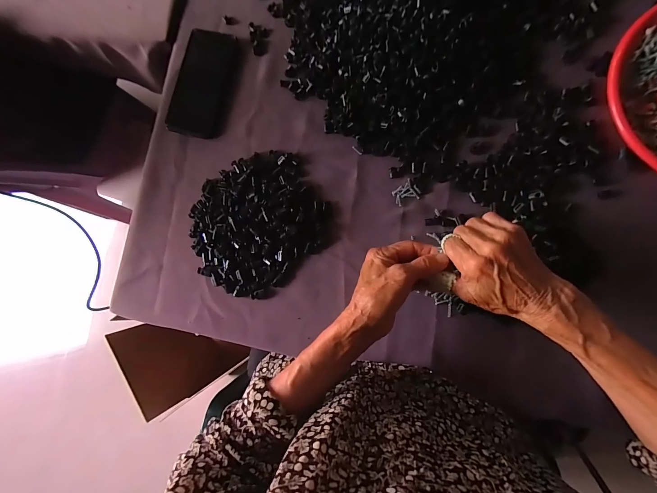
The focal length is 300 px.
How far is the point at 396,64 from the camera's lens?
0.37m

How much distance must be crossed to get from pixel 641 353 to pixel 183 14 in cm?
70.4

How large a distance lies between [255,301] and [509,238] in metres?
0.31

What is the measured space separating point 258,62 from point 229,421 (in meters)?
0.47

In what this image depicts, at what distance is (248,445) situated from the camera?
10.53 inches

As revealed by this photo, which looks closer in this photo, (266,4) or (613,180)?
(613,180)

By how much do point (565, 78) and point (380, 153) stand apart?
24.3 cm

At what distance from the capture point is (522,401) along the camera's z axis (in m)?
0.34

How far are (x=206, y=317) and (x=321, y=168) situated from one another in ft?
0.86

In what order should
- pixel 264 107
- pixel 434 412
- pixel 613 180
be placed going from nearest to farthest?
pixel 434 412, pixel 613 180, pixel 264 107

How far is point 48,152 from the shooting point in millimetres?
609

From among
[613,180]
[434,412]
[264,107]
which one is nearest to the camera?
[434,412]

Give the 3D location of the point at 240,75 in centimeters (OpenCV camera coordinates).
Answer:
(-13.1, -25.4, 44.4)

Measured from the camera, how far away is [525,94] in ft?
1.23

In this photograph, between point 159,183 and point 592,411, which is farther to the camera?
point 159,183

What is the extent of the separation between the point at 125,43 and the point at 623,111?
2.277 ft

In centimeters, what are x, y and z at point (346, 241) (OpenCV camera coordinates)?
(2.4, -0.7, 39.8)

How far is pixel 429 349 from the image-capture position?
367 millimetres

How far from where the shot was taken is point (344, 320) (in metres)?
0.29

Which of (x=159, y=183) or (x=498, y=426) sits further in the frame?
(x=159, y=183)

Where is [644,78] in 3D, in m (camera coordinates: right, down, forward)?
(0.373, -0.198, 0.353)

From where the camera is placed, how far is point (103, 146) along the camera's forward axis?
0.71 m

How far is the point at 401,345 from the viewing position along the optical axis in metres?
0.37
